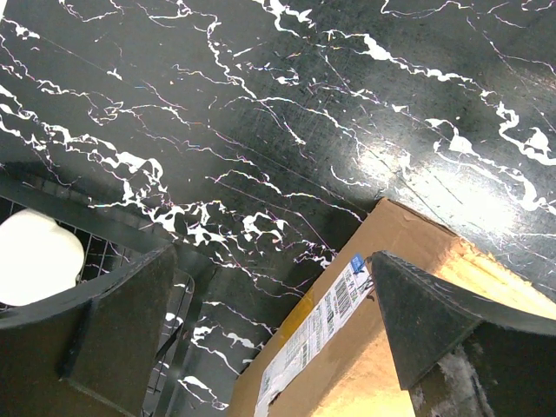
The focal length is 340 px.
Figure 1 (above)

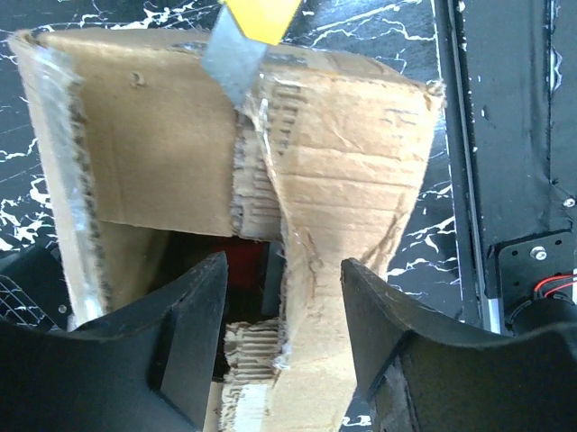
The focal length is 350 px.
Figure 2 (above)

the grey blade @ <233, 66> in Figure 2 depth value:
10cm
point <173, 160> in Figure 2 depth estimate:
14cm
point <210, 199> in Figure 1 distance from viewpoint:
33cm
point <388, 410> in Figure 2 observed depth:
9cm
